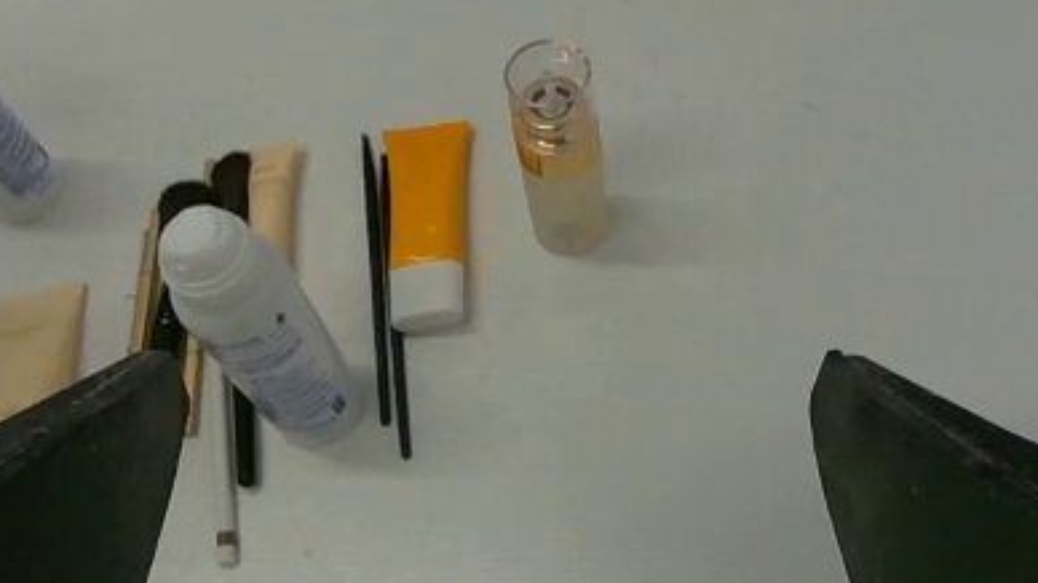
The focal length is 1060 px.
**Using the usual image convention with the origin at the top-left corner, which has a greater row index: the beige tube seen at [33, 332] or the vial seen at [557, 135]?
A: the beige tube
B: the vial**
A

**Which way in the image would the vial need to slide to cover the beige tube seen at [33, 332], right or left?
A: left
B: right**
A

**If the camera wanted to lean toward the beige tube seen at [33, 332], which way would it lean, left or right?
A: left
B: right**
A

